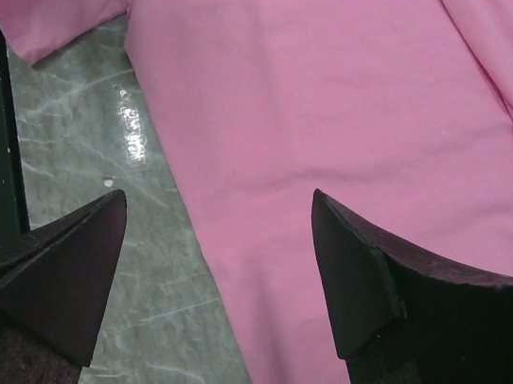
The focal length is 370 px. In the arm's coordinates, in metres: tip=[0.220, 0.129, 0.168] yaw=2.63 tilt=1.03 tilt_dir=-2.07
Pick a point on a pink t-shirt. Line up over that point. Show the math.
Pink t-shirt: pixel (345, 62)
Going straight down, the gripper lands at: (229, 207)
Gap right in the picture ≈ 0.099 m
Gap up in the picture ≈ 0.122 m
Picture right, in the arm's axes = (cos(yaw), sin(yaw)) = (cos(2.63), sin(2.63)) = (-0.872, 0.490)
Picture up, in the arm's axes = (-sin(yaw), cos(yaw)) = (-0.490, -0.872)
Move = gap right × picture right + gap up × picture up = 0.099 × (-0.872, 0.490) + 0.122 × (-0.490, -0.872) = (-0.146, -0.058) m
Target = tip + move = (0.220, 0.129) + (-0.146, -0.058) = (0.074, 0.071) m
Length of the move = √((-0.146)² + (-0.058)²) = 0.157 m
Lined up before moving (within 0.02 m)? 0.157 ≥ 0.02, so no
